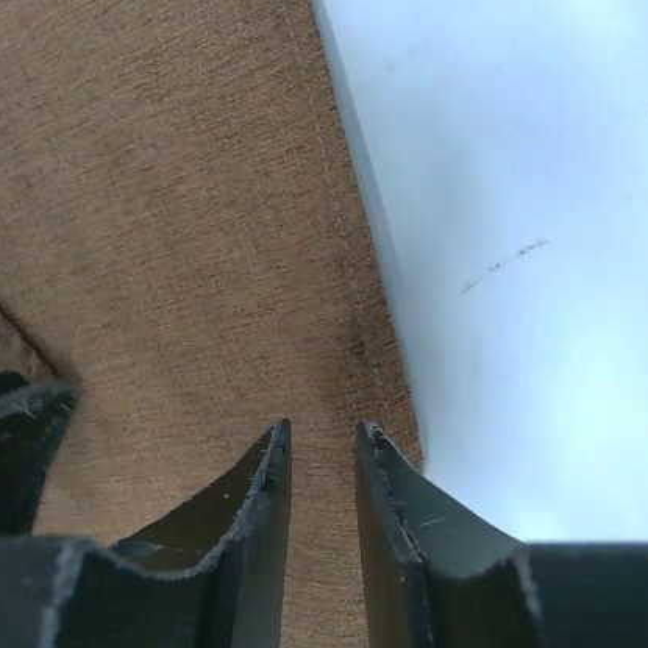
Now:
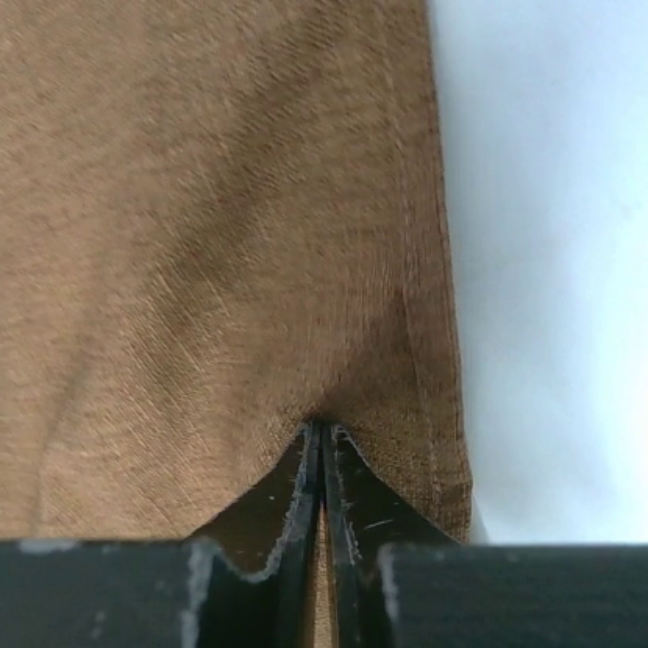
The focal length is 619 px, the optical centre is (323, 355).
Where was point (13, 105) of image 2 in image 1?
[1, 87]
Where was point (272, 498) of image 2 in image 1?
on the gripper
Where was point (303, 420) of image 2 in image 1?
moved
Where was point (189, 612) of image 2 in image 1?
on the gripper
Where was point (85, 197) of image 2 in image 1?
[53, 149]
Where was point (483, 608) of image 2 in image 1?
on the gripper
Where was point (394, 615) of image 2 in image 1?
on the gripper
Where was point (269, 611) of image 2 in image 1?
on the gripper
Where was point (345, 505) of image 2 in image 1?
on the gripper
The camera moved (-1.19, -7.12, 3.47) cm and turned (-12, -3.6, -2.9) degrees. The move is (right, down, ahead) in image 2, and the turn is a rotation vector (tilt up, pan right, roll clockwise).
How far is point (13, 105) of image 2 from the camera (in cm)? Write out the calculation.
In image 1: (1, 87)
Lens distortion: small
Without the rotation = (1, 87) rotated by (12, 3.6, 2.9) degrees = (31, -90)
Shift in y = -90 - 105 = -195 px
Pixels from centre = -90 - 355 = -445 px
Depth = (focal length * move down - pixels from centre * move ahead) / shift = (619 * (-7.12) - (-445) * 3.47) / (-195) = (-4407.28 - (-1544.15)) / (-195) = -2863.13 / (-195) = 14.7 cm
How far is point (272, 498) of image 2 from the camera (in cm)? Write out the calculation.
In image 1: it moves with the camera, so can't triangulate
Depth ~ 9.8 cm
